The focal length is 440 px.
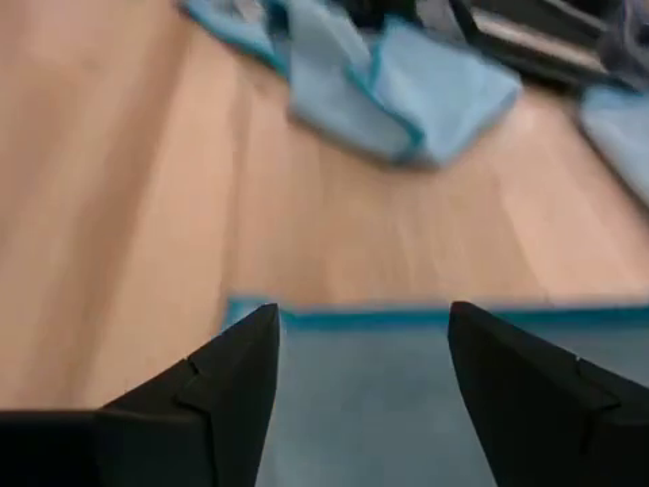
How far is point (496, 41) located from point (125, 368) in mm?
476

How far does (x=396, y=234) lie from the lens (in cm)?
26.3

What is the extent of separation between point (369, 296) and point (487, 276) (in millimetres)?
87

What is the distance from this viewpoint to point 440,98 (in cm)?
37.3

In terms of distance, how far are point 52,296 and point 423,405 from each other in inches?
6.37

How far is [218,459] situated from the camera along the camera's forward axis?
62 mm

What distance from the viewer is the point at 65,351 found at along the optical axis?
6.25 inches

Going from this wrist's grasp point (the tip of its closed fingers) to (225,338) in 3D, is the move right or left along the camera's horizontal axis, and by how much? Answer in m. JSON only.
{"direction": "left", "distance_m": 0.028}

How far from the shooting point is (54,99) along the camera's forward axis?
24.3 cm

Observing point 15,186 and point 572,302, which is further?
point 572,302

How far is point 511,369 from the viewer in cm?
7.6

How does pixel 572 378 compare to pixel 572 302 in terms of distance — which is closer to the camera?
pixel 572 378

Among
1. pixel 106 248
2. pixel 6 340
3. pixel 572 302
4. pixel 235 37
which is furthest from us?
pixel 235 37

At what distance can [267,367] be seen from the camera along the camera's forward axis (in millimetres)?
88

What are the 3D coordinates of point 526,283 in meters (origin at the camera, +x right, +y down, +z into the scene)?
(0.127, 0.025, 0.274)

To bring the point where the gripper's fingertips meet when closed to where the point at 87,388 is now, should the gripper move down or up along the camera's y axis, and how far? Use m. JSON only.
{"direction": "down", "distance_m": 0.032}

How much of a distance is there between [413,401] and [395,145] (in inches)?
6.91

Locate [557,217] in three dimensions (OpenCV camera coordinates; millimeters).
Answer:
(181, -20, 340)

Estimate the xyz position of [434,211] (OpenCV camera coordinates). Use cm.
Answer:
(7.3, -2.1, 29.2)

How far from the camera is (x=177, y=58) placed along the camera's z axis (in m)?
0.310

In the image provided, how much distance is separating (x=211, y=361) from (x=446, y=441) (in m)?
0.149

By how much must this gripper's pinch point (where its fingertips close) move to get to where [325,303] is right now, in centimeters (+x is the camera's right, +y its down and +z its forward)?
(-0.9, 1.0, 10.4)

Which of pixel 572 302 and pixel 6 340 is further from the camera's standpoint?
pixel 572 302

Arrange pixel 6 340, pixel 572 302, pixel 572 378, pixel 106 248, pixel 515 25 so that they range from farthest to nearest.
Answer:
1. pixel 515 25
2. pixel 572 302
3. pixel 106 248
4. pixel 6 340
5. pixel 572 378

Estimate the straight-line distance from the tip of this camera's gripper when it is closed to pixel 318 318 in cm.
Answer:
9.8

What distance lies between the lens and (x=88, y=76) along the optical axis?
26.6cm

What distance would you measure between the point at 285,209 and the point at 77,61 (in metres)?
0.165
